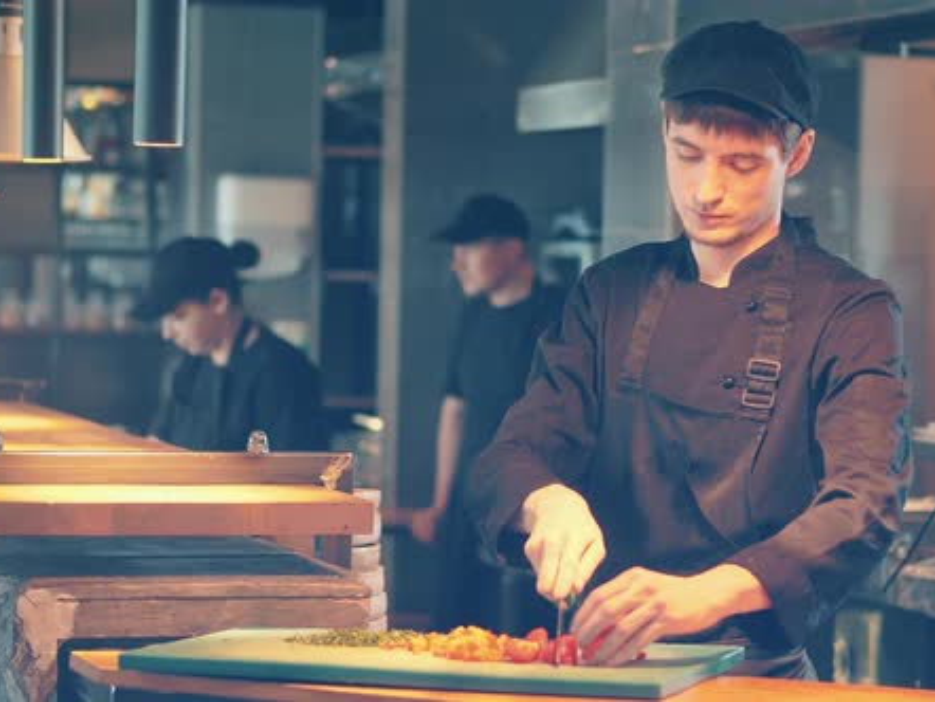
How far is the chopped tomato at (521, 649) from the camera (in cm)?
260.5
